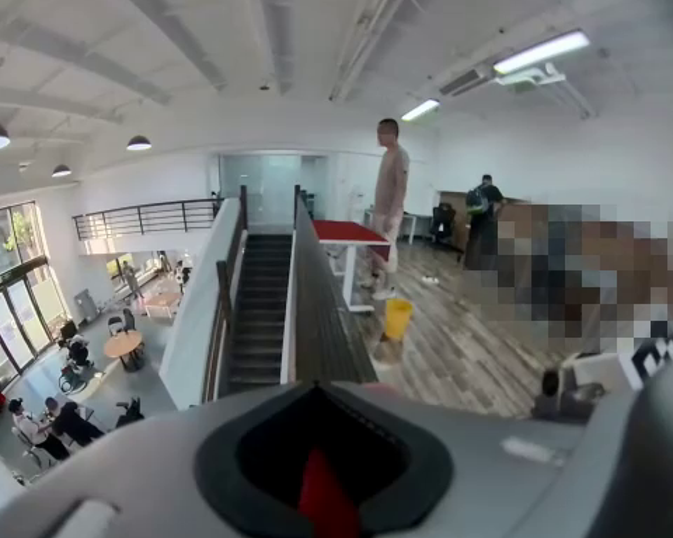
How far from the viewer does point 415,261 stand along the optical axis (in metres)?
3.461

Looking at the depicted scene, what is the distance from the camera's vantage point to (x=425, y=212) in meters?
5.154

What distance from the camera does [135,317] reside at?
170.12 inches

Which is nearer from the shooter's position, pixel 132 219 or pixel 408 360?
pixel 408 360

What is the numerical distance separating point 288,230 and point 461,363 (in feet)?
15.641

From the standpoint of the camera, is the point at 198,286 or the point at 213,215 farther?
the point at 213,215

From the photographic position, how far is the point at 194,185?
12.904ft

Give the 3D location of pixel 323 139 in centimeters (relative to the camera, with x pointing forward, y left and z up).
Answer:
(432.7, 23.9, 289.7)

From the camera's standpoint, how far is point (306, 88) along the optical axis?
12.696 ft

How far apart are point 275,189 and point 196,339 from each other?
14.628 ft

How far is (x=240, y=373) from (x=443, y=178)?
18.859 ft

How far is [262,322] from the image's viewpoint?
11.079 feet

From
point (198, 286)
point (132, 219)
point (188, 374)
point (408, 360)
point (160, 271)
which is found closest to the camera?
point (408, 360)

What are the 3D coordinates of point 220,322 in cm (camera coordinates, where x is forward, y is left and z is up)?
(284.8, 175.1, -82.0)

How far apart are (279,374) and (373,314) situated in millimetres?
1940

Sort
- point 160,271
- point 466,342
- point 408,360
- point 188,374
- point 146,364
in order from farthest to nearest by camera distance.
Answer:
1. point 160,271
2. point 146,364
3. point 188,374
4. point 466,342
5. point 408,360

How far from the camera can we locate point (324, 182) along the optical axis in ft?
18.625

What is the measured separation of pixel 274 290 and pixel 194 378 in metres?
2.098

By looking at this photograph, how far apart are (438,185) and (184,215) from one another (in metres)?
5.989

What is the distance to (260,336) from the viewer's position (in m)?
3.220

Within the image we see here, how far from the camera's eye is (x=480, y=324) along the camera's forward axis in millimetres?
1746

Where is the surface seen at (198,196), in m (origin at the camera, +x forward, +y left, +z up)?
(4.033, 3.052, 1.681)

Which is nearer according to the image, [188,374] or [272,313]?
[188,374]
